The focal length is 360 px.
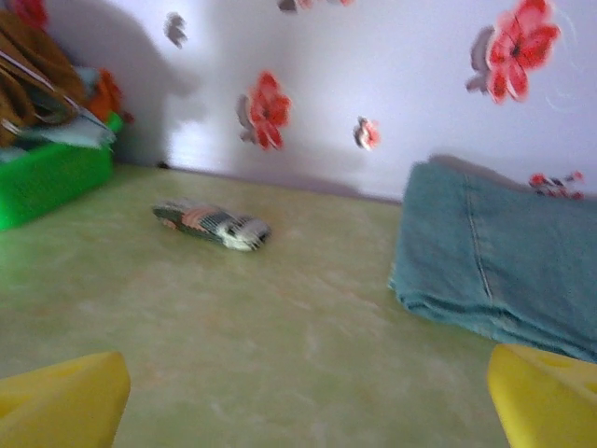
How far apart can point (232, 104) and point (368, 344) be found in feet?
1.342

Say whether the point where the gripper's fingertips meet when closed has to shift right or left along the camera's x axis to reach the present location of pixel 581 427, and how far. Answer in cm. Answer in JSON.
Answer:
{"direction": "right", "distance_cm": 4.8}

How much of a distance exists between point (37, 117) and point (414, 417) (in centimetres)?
49.4

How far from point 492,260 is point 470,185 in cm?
13.3

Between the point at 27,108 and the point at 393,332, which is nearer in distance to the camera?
the point at 393,332

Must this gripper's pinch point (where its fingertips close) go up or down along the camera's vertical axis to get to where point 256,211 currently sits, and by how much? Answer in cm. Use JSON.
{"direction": "up", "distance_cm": 5.5}

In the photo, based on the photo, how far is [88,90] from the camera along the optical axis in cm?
52.4

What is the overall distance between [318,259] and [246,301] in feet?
0.343

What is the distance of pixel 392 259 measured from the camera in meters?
0.438

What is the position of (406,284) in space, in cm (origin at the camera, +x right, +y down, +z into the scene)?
(9.9, 5.6, 34.3)

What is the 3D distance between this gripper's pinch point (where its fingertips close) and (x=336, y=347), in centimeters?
25.1

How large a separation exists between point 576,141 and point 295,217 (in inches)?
14.73

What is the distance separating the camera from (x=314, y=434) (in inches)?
10.46

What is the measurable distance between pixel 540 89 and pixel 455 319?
311 millimetres

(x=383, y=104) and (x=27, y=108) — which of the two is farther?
(x=383, y=104)

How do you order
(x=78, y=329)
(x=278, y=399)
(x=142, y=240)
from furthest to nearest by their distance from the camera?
1. (x=142, y=240)
2. (x=78, y=329)
3. (x=278, y=399)

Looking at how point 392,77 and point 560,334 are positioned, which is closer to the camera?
point 560,334

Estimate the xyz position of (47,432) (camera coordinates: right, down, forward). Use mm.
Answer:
(-47, 39, 67)

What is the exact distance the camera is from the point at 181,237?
468 millimetres

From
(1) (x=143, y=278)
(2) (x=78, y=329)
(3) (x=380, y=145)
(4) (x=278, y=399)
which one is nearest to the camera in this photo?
(4) (x=278, y=399)

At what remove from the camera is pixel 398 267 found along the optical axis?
1.188 feet

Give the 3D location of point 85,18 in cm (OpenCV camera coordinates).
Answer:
(-33.2, -31.7, 55.3)

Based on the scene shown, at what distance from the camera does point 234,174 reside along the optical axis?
621 millimetres

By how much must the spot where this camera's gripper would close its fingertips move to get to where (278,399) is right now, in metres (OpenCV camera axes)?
(-0.020, 0.102, 0.195)

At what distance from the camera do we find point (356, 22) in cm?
45.8

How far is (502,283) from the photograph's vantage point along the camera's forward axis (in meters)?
0.337

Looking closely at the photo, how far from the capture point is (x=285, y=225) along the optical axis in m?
0.496
